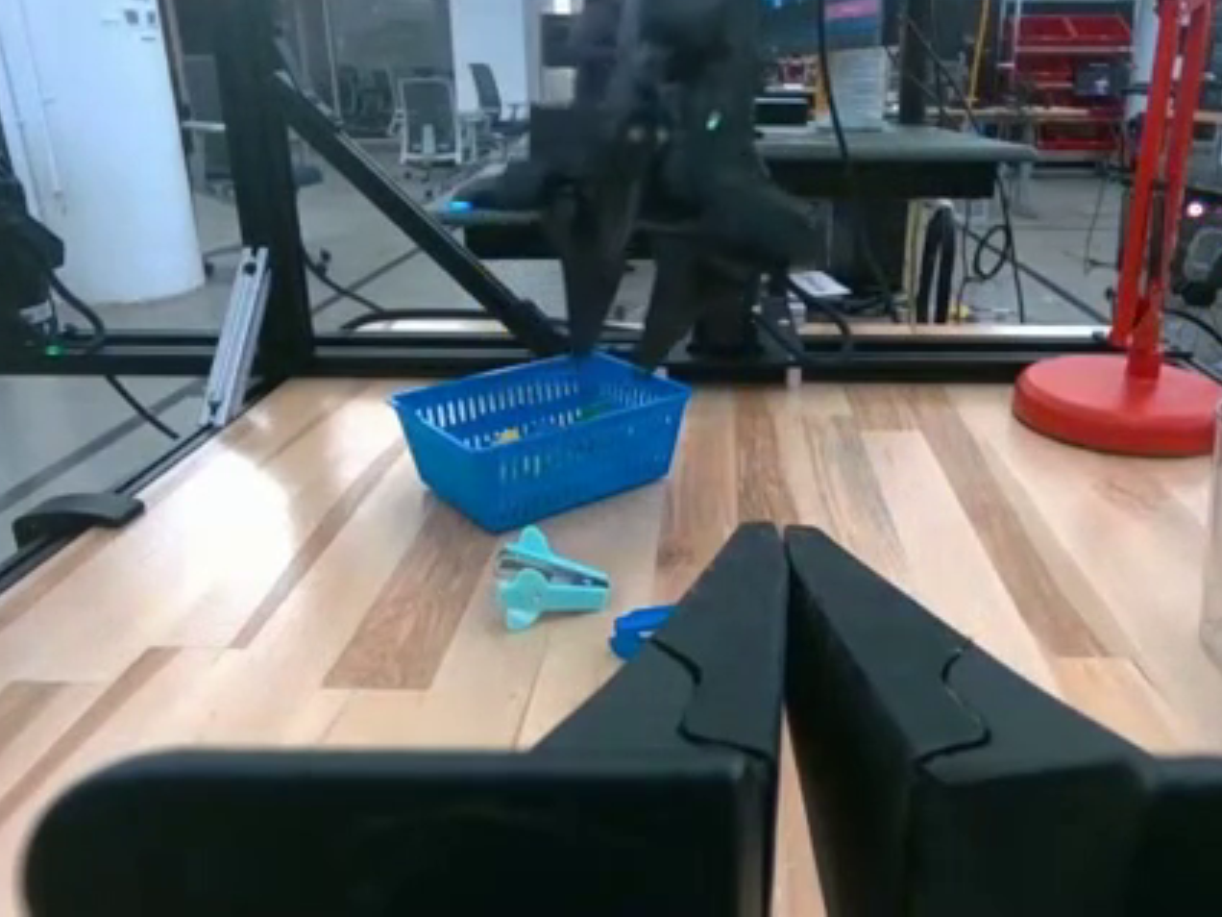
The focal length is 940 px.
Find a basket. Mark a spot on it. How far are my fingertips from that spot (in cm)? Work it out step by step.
Where the fingertips would meet: at (790, 566), depth: about 10.9 cm
Basket: at (540, 436), depth: about 50.0 cm
Forward = object depth - fingertip depth = 50.0 - 10.9 = 39.1 cm
Right of the fingertips: about -9.5 cm
Down from the fingertips: about -0.2 cm
Total distance = sqrt(forward^2 + right^2 + down^2) = sqrt(39.1^2 + (-9.5)^2 + (-0.2)^2) = 40.2 cm
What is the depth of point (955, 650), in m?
0.074
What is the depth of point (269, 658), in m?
0.404
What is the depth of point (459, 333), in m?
0.817
